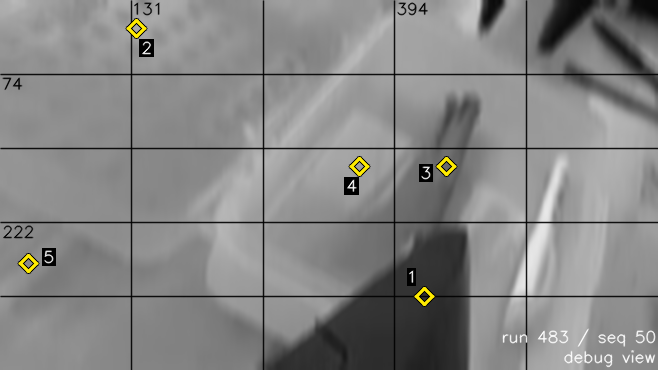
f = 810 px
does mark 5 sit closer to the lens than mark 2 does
Yes.
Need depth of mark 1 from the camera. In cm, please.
8.4 cm.
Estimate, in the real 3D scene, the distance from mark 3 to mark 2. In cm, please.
15.3 cm.
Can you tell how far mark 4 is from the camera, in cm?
37.8 cm.
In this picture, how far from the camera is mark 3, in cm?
37.3 cm.
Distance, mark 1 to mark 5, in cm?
22.4 cm.
